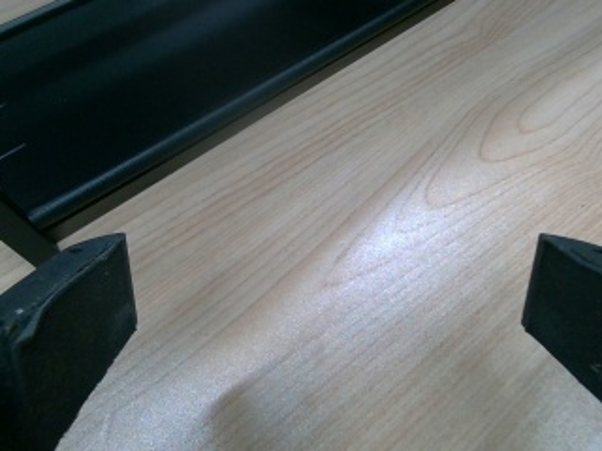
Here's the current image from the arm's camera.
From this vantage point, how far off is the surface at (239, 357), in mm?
171 mm

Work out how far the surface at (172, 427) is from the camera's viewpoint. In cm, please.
15.8 cm

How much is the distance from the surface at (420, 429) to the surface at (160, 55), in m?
0.284 m

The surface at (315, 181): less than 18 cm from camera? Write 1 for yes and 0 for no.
0

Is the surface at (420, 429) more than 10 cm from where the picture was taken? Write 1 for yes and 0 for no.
1

